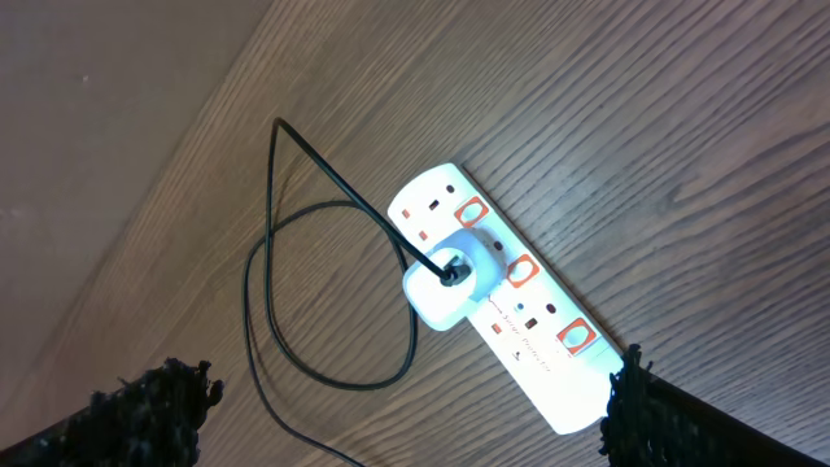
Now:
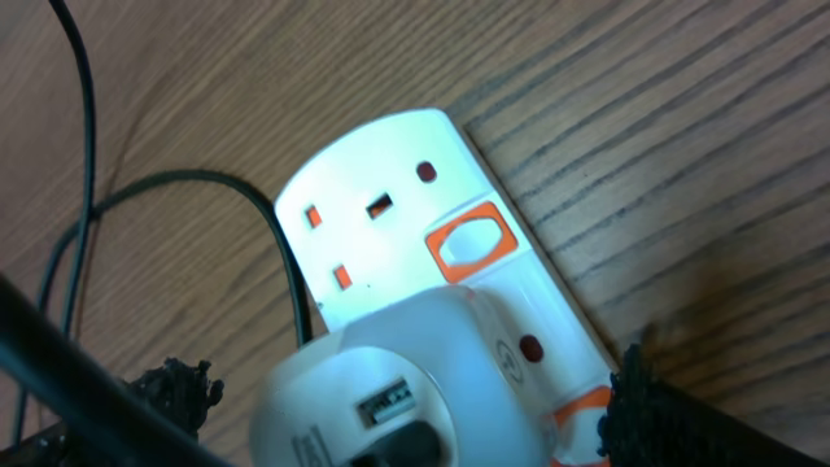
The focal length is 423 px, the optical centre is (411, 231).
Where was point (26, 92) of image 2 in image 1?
[204, 172]
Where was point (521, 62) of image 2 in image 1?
[481, 135]
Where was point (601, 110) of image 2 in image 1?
[515, 152]
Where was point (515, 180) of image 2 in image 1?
[486, 184]
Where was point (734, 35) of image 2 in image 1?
[557, 119]
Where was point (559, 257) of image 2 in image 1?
[508, 212]
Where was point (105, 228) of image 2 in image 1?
[278, 240]
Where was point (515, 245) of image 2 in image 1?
[488, 211]
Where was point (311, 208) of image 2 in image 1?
[404, 210]
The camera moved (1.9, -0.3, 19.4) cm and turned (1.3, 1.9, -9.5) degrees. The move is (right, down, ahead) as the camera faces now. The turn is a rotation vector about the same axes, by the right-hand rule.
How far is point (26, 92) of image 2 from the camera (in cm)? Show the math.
In image 1: (204, 172)
Lens distortion: small
Without the rotation = (204, 172) rotated by (-1.3, -1.9, 9.5) degrees = (199, 146)
Shift in x = 199 - 26 = 173 px
Pixels from centre = 199 - 411 = -212 px
Depth = (focal length · move right - pixels from centre · move ahead) / shift = (423 · 1.9 - (-212) · 19.4) / 173 = (803.7 - (-4112.8)) / 173 = 4916.5 / 173 = 28.4 cm
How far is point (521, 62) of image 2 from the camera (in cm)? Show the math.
In image 1: (481, 135)
Lens distortion: small
Without the rotation = (481, 135) rotated by (-1.3, -1.9, 9.5) degrees = (480, 157)
Shift in y = 157 - 62 = 95 px
Pixels from centre = 157 - 231 = -74 px
Depth = (focal length · move down - pixels from centre · move ahead) / shift = (423 · (-0.3) - (-74) · 19.4) / 95 = (-126.9 - (-1435.6)) / 95 = 1308.7 / 95 = 13.8 cm
